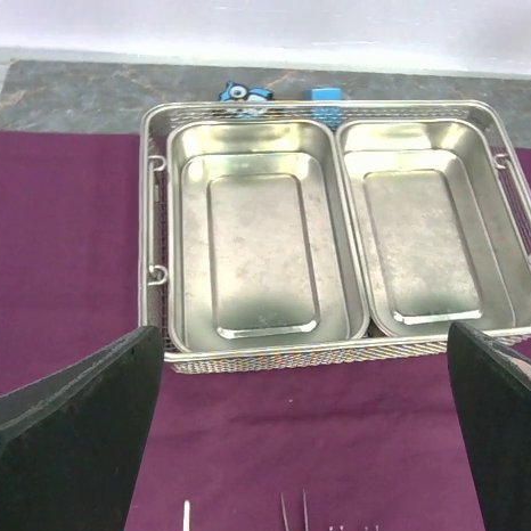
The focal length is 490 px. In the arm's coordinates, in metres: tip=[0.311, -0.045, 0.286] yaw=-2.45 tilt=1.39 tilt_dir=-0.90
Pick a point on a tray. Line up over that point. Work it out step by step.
Tray: pixel (448, 270)
Going straight down, the gripper lands at: (270, 466)
Gap right in the picture ~ 0.166 m
Gap up in the picture ~ 0.180 m
Picture right, in the arm's axes = (cos(yaw), sin(yaw)) = (cos(-2.45), sin(-2.45)) = (-0.770, -0.638)
Picture up, in the arm's axes = (-sin(yaw), cos(yaw)) = (0.638, -0.770)
Move = gap right * picture right + gap up * picture up = 0.166 * (-0.770, -0.638) + 0.180 * (0.638, -0.770) = (-0.013, -0.245) m
Goal = tip + move = (0.311, -0.045) + (-0.013, -0.245) = (0.298, -0.290) m
Distance to move = sqrt((-0.013)**2 + (-0.245)**2) = 0.245 m
Lined up before the move (within 0.02 m)? 0.245 >= 0.02, so no
